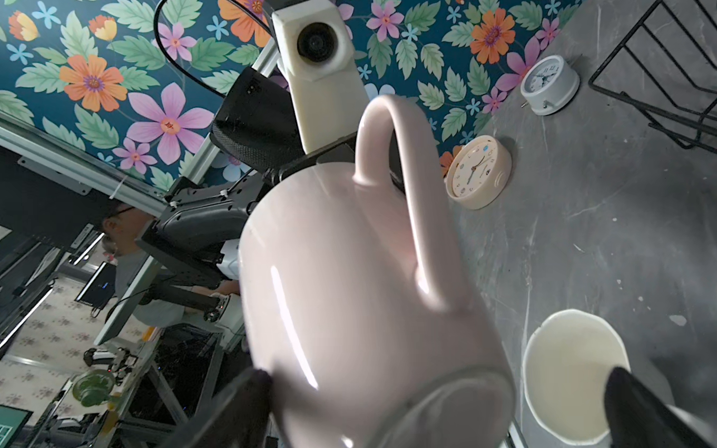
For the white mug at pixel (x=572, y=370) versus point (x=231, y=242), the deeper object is point (x=231, y=242).
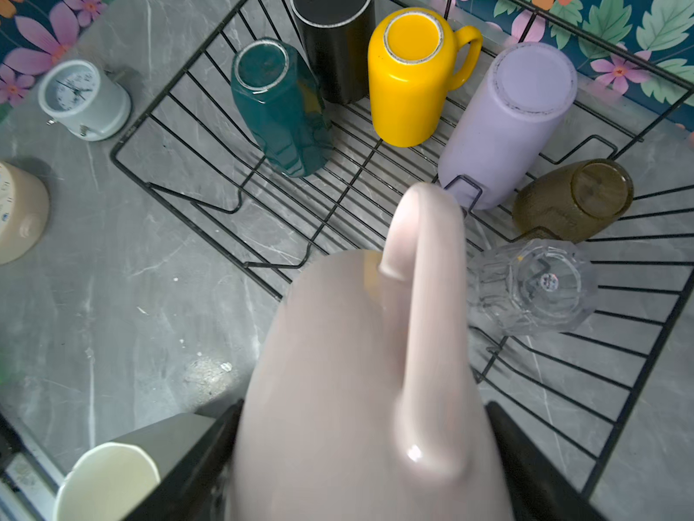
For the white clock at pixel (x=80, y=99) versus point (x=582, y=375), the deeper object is the white clock at pixel (x=80, y=99).
